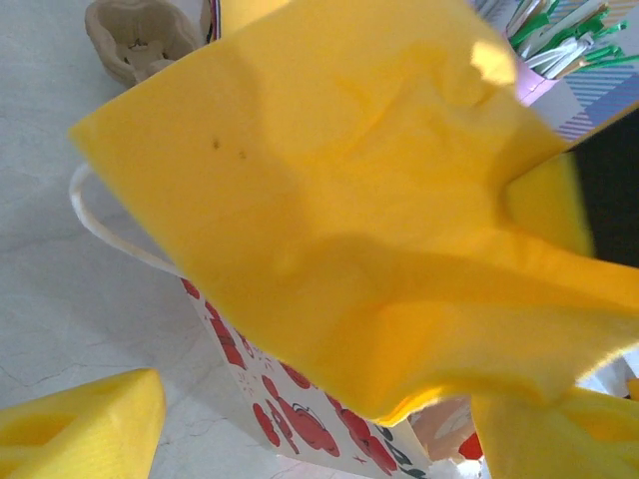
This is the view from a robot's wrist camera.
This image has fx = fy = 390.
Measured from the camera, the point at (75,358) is 32.9 cm away.
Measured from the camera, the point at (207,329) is 37.7 cm away.
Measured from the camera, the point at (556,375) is 7.9 cm away.
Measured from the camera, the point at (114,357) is 34.0 cm away.
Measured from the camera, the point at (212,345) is 37.4 cm away.
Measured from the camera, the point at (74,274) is 35.4 cm away.
